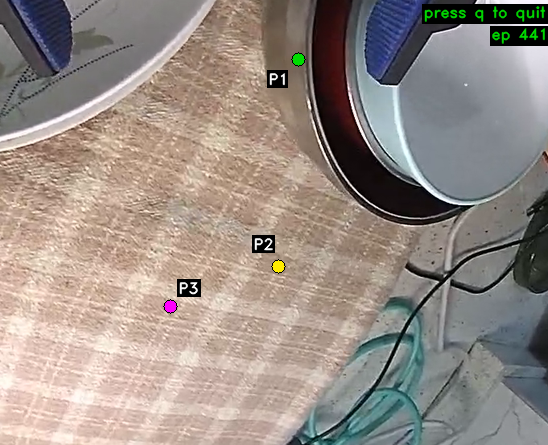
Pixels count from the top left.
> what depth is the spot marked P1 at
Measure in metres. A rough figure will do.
0.15 meters.
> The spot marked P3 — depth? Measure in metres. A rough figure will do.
0.25 meters.
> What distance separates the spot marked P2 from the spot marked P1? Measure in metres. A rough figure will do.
0.14 meters.
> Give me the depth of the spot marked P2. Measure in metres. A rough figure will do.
0.27 meters.
